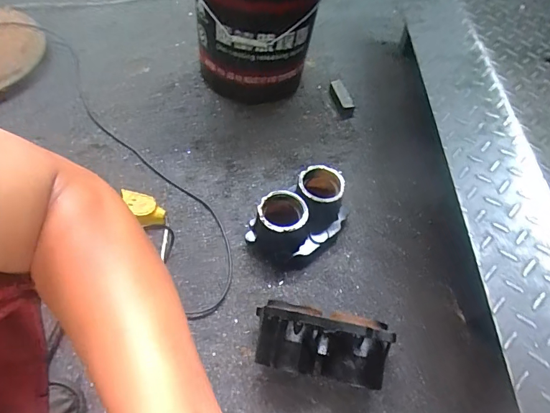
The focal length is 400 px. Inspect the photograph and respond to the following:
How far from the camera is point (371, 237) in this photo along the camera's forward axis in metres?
0.791

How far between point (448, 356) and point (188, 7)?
1110mm

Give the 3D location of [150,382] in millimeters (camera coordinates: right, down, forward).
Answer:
(-67, 95, 217)

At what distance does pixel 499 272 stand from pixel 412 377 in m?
0.260

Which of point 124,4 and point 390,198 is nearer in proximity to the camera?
point 390,198

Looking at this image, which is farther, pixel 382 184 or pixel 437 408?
pixel 382 184

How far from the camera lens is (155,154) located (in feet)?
3.141

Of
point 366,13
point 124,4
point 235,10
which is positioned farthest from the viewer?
point 124,4

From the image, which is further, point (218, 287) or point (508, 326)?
point (218, 287)

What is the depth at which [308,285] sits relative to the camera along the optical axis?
28.41 inches

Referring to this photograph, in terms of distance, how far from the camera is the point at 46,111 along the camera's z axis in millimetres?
963

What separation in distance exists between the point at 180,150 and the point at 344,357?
0.616m

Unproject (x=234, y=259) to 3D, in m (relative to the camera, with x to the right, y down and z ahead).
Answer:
(-0.074, 0.097, 0.734)

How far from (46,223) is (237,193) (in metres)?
0.608

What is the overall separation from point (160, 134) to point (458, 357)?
775 mm

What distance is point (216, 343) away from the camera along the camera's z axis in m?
0.651

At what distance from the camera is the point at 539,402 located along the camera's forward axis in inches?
14.97

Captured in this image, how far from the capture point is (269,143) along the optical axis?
93.3 centimetres

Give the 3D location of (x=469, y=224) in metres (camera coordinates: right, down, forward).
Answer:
(0.247, 0.023, 0.510)

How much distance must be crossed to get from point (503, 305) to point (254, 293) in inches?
15.34

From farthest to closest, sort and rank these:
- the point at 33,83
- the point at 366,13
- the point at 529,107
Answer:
the point at 366,13 → the point at 33,83 → the point at 529,107

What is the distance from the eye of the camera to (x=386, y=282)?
2.443ft

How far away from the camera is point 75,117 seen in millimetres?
938
